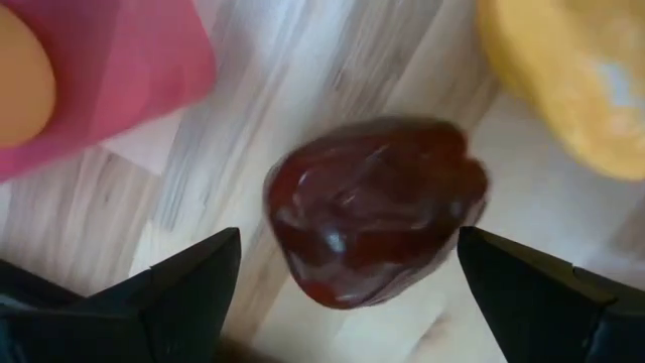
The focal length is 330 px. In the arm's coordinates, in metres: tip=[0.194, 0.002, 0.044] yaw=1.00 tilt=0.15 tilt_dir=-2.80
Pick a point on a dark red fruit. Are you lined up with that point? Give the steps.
Dark red fruit: at (374, 210)
Spot straight below the gripper: (354, 241)
Gap right in the picture ≈ 0.006 m
Gap up in the picture ≈ 0.012 m
Picture right, in the arm's axes = (cos(yaw), sin(yaw)) = (cos(1.00), sin(1.00)) = (0.540, 0.841)
Picture up, in the arm's axes = (-sin(yaw), cos(yaw)) = (-0.841, 0.540)
Move = gap right × picture right + gap up × picture up = 0.006 × (0.540, 0.841) + 0.012 × (-0.841, 0.540) = (-0.007, 0.012) m
New position = tip + move = (0.194, 0.002) + (-0.007, 0.012) = (0.187, 0.014) m
Length of the move = √((-0.007)² + 0.012²) = 0.014 m
Lined up (within 0.02 m)? 0.014 < 0.02, so yes
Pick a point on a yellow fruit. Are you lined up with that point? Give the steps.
Yellow fruit: at (573, 75)
Spot straight below the gripper: (354, 241)
Gap right in the picture ≈ 0.063 m
Gap up in the picture ≈ 0.054 m
Picture right, in the arm's axes = (cos(yaw), sin(yaw)) = (cos(1.00), sin(1.00)) = (0.540, 0.841)
Picture up, in the arm's axes = (-sin(yaw), cos(yaw)) = (-0.841, 0.540)
Move = gap right × picture right + gap up × picture up = 0.063 × (0.540, 0.841) + 0.054 × (-0.841, 0.540) = (-0.011, 0.082) m
New position = tip + move = (0.194, 0.002) + (-0.011, 0.082) = (0.183, 0.084) m
Length of the move = √((-0.011)² + 0.082²) = 0.083 m
Lined up (within 0.02 m)? 0.083 ≥ 0.02, so no
